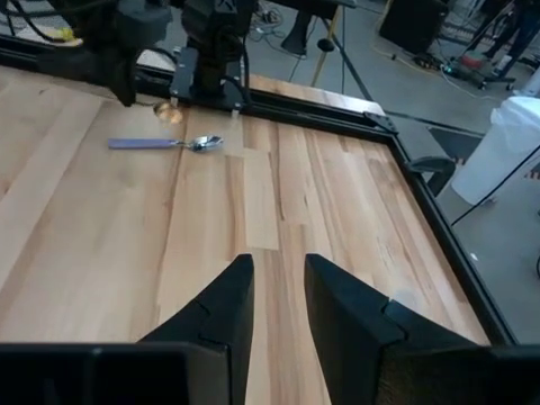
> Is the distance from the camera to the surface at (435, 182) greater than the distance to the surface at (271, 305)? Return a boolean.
true
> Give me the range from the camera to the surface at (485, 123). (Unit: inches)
130.4
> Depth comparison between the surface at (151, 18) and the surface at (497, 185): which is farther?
surface at (497, 185)
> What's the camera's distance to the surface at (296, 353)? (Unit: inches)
14.0
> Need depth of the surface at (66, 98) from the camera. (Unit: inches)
21.4
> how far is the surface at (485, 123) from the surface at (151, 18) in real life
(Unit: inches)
141.3
